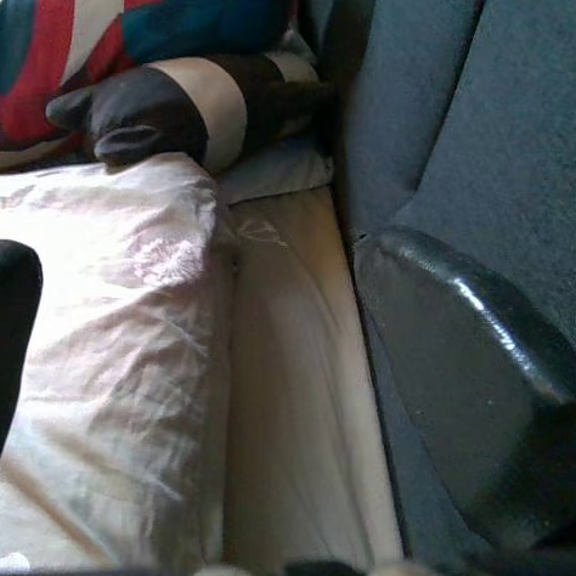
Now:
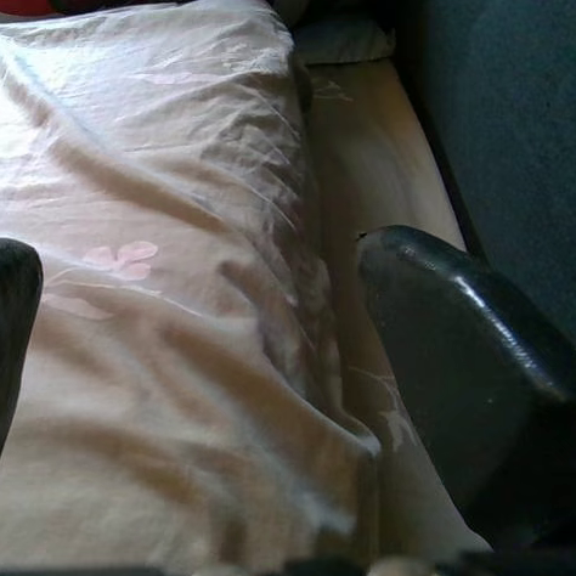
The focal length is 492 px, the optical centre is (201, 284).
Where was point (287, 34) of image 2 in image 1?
[209, 209]
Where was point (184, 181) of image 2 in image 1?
[72, 461]
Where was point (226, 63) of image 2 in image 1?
[138, 271]
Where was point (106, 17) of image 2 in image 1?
[34, 185]
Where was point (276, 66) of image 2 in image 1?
[189, 268]
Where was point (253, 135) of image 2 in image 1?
[152, 379]
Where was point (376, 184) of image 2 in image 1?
[302, 349]
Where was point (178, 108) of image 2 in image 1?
[82, 340]
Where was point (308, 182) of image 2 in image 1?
[213, 409]
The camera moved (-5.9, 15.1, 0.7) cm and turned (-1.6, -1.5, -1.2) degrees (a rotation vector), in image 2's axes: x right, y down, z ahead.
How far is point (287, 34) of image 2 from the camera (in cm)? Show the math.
Same point in image 1: (209, 209)
Lens distortion: small
Corrected for the turn = (209, 209) rotated by (1.6, 1.5, 1.2) degrees = (224, 195)
Parallax in y = 195 - 34 = 161 px
Pixels from centre = 195 - 284 = -89 px
Depth = (focal length × move down - pixels from centre × move ahead) / parallax = (492 × 15.1 - (-89) × 0.7) / 161 = (7429.2 - (-62.3)) / 161 = 7491.5 / 161 = 46.5 cm
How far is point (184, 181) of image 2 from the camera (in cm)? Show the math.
Same point in image 1: (72, 461)
Lens distortion: small
Corrected for the turn = (72, 461) rotated by (1.6, 1.5, 1.2) degrees = (83, 442)
Parallax in y = 442 - 181 = 261 px
Pixels from centre = 442 - 284 = 158 px
Depth = (focal length × move down - pixels from centre × move ahead) / parallax = (492 × 15.1 - 158 × 0.7) / 261 = (7429.2 - 110.6) / 261 = 7318.6 / 261 = 28.0 cm
